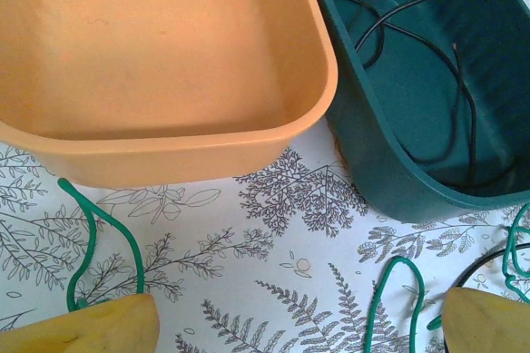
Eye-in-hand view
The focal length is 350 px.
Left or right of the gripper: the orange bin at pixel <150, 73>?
The answer is left.
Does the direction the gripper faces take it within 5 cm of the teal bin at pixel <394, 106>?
No.
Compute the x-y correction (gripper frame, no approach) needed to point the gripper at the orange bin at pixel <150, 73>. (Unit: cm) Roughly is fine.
Move the gripper 9 cm left and 4 cm up.
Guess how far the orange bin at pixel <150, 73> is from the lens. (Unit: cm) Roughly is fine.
22 cm from the camera.
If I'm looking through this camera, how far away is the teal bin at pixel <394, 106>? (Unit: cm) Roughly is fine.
About 27 cm from the camera.
